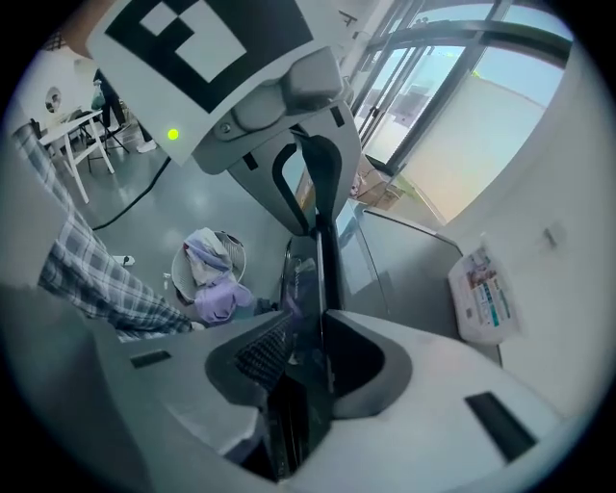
The distance from the camera to the spot at pixel x=184, y=191 comes out to 1.080 m.
The distance from the spot at pixel x=325, y=153 to the spot at pixel x=262, y=134 is 0.054 m.
As the crow flies, the spot at pixel x=233, y=292 to the spot at pixel x=333, y=202 is 0.681 m.
The spot at pixel x=333, y=202 is farther from the camera than the spot at pixel x=262, y=134 by 0.056 m.
The spot at pixel x=227, y=202 sits 1.186 m from the camera.
Of the spot at pixel x=233, y=292 and the spot at pixel x=256, y=165, the one sitting further away is the spot at pixel x=233, y=292.
The estimated distance from the spot at pixel x=256, y=165 to the spot at pixel x=227, y=202 is 1.347 m.
The distance from the camera to the spot at pixel x=325, y=153 comes out to 0.108 m.
